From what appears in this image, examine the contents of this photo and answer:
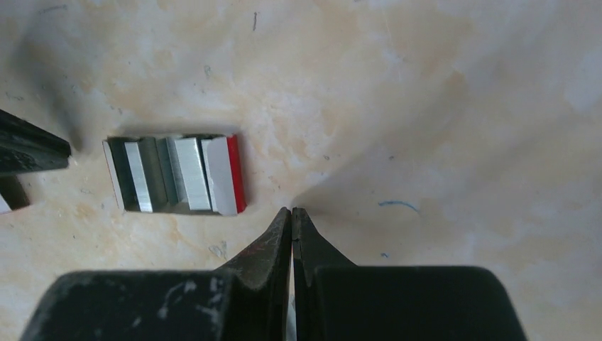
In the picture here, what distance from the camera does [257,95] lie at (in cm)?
14.1

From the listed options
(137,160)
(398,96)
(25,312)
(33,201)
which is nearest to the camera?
(398,96)

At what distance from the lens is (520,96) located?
0.119m

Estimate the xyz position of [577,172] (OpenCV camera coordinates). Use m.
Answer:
(0.112, 0.000, 0.123)

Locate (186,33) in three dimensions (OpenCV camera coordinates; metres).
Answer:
(-0.052, -0.063, 0.139)

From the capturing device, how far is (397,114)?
131 mm

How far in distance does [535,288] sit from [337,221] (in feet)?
0.317

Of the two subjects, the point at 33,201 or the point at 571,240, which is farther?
the point at 33,201

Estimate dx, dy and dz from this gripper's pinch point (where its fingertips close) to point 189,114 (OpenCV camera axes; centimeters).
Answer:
(-5.1, -4.9, 0.2)

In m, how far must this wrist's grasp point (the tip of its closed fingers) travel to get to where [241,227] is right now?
0.033

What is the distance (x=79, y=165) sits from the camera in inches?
6.86

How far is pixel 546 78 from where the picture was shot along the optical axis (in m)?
0.116

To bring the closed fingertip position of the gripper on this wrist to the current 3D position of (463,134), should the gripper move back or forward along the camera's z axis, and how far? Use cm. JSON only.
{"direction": "back", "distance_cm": 2.1}

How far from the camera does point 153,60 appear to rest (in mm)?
146

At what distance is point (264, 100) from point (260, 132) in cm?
1.5

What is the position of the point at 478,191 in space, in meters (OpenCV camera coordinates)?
(0.078, 0.008, 0.134)

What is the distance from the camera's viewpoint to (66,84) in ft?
0.524

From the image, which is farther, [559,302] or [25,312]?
[25,312]

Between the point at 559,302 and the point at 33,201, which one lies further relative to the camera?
the point at 33,201

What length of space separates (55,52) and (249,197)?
0.124m

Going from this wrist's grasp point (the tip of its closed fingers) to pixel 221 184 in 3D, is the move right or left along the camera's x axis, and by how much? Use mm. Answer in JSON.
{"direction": "left", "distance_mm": 34}

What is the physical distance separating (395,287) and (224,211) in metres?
0.126

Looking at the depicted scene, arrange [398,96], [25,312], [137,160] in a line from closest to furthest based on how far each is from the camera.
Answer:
[398,96] → [137,160] → [25,312]

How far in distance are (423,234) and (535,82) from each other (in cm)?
7.7

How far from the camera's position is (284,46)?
132 millimetres

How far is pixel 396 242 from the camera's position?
0.149 metres

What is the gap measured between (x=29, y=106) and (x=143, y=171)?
0.084 meters
